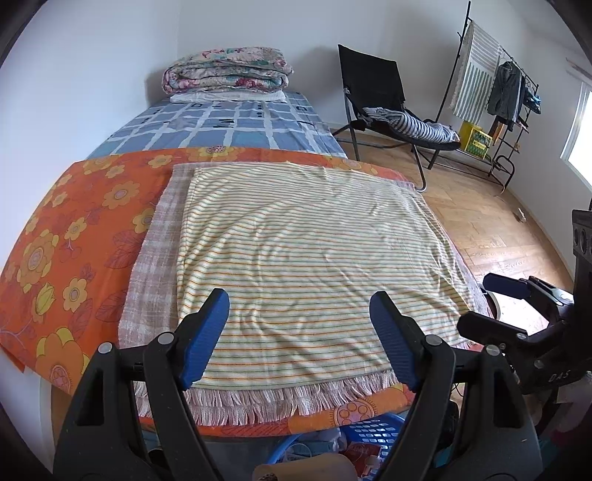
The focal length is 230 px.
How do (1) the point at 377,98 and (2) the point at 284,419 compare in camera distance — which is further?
(1) the point at 377,98

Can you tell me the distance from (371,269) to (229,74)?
1242 millimetres

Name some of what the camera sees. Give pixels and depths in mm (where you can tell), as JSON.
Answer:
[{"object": "red wrapper", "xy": [355, 453]}, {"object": "orange flowered sheet", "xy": [74, 229]}, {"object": "striped fringed cloth", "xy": [307, 241], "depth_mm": 384}, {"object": "blue checked sheet", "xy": [229, 126], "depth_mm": 793}, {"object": "black folding chair", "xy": [377, 89], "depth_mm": 1345}, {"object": "folded quilt", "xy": [228, 70], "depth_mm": 984}]

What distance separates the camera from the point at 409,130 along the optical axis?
91.4 centimetres

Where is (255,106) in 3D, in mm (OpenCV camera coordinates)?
(-222, -672, 1059)

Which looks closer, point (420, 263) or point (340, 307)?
point (340, 307)

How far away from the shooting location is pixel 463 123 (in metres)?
1.518

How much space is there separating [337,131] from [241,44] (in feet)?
3.379

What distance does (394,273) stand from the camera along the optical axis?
1.217ft

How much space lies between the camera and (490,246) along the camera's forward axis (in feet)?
3.450

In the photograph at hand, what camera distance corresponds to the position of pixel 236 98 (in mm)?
1104

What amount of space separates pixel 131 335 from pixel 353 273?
340 mm

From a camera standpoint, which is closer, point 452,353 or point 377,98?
point 452,353

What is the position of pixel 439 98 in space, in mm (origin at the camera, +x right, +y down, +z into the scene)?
(1358, -1290, 1579)

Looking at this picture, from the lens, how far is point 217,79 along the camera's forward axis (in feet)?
3.285

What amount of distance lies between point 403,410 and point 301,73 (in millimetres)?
1946

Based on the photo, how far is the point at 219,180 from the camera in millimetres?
454

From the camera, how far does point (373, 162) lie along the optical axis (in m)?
1.487
